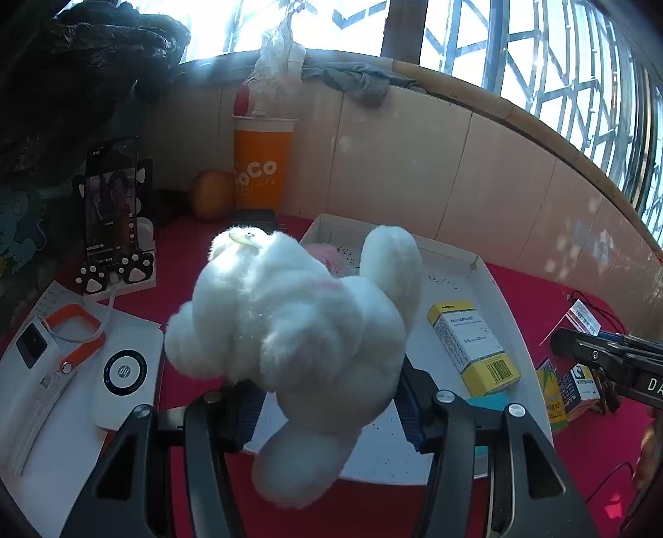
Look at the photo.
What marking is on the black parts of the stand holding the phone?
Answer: White paw prints
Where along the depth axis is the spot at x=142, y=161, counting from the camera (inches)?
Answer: 8.9 inches.
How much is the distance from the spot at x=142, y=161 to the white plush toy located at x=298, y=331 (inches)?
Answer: 12.5 inches.
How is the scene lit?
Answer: Bright daylight comes through the windows at the back, leaving the upper left corner in shadow.
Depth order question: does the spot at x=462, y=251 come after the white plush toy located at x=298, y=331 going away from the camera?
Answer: Yes.
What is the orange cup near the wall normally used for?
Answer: Holding a drink
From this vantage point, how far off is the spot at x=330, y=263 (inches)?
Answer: 9.3 inches.
